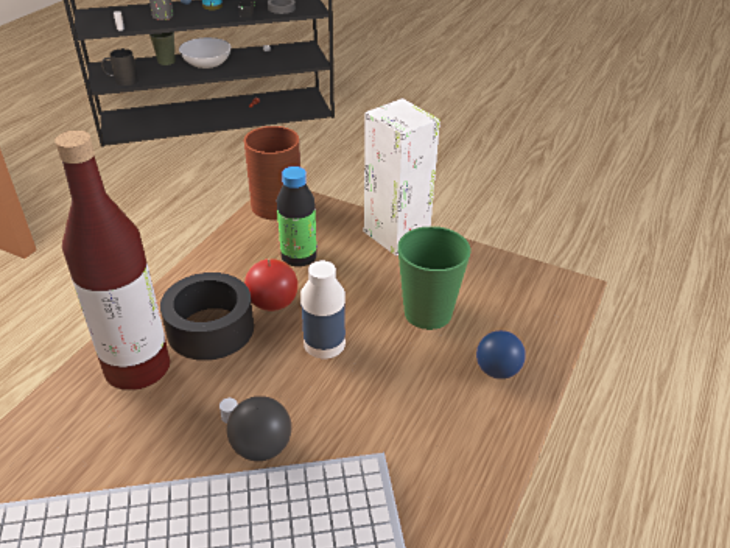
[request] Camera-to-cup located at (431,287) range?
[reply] 33.9 inches.
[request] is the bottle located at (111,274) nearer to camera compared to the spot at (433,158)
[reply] Yep.
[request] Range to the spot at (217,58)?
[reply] 107.3 inches.
